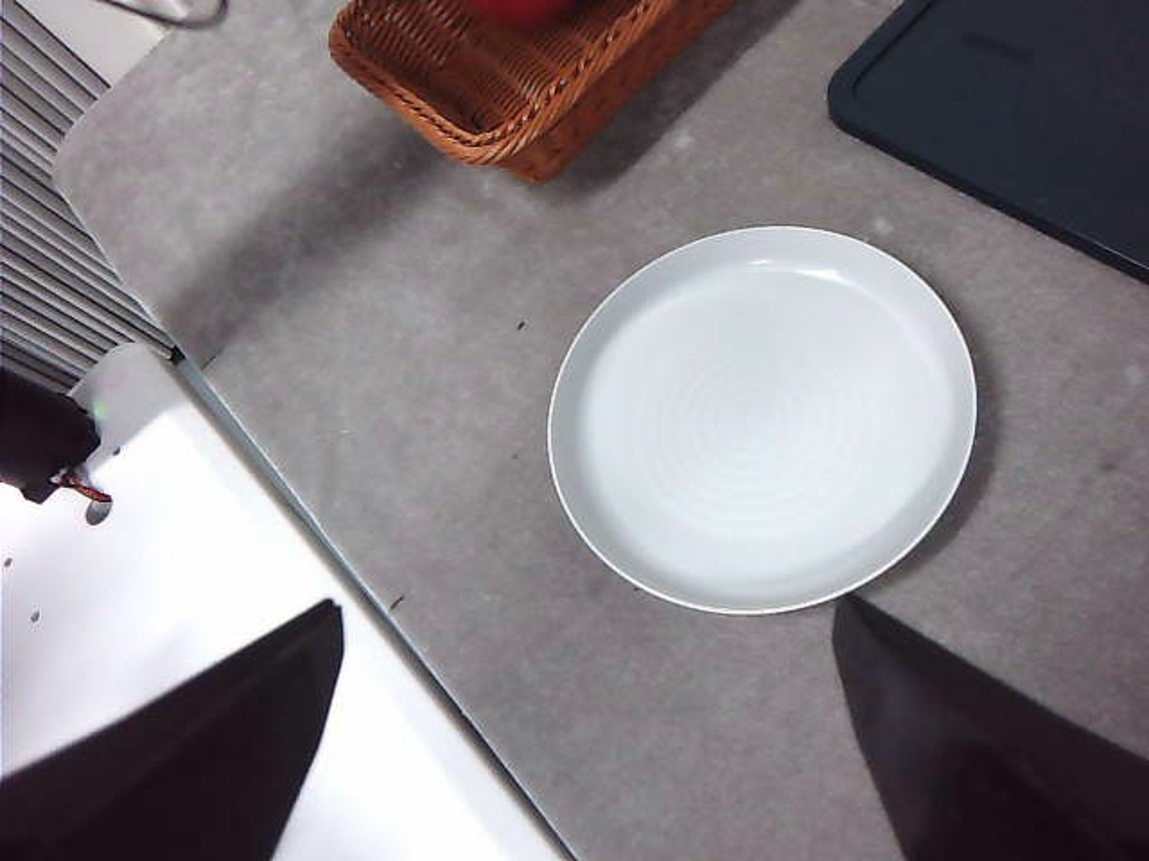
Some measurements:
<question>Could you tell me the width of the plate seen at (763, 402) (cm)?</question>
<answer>18.4</answer>
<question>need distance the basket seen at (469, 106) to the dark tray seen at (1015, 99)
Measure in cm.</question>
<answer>30.7</answer>
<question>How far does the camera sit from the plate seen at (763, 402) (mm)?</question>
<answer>372</answer>
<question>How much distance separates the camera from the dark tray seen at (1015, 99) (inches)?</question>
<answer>15.2</answer>
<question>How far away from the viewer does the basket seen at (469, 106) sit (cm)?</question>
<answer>51.0</answer>
